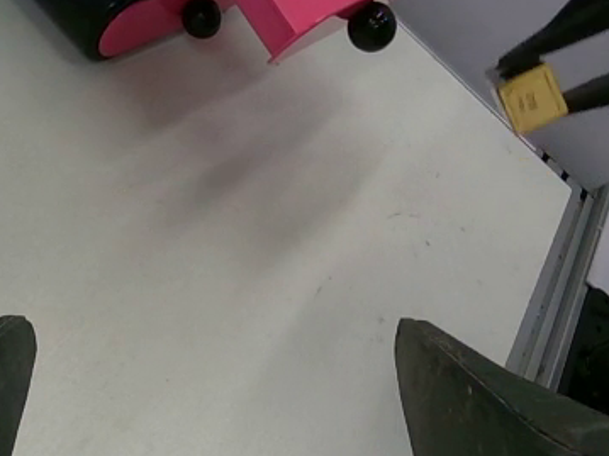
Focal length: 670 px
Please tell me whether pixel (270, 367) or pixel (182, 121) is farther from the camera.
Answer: Pixel (182, 121).
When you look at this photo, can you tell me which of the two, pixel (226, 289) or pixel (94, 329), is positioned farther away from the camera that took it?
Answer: Pixel (226, 289).
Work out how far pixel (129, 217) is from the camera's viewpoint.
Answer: Roughly 417 mm.
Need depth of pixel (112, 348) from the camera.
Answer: Roughly 368 mm.
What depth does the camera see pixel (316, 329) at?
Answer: Roughly 453 mm.
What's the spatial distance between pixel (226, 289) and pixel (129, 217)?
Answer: Roughly 77 mm.
